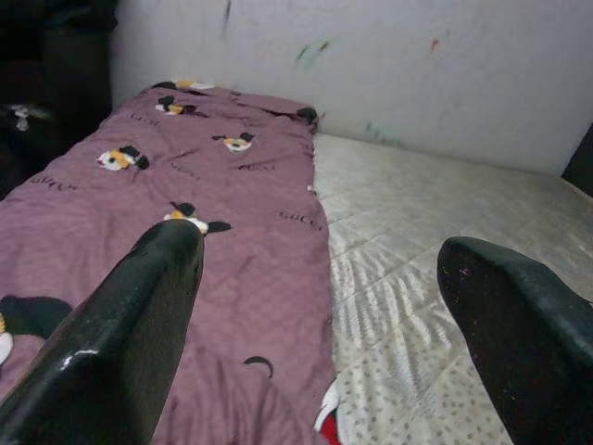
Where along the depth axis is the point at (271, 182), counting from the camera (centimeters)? ~95.8 centimeters
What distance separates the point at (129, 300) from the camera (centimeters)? ~6.4 centimeters
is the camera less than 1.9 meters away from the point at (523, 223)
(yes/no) yes
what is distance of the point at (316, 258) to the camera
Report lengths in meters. ~0.731 meters
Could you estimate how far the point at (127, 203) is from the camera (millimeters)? ~767 millimeters
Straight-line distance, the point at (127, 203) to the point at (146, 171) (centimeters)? ~15.2 centimeters
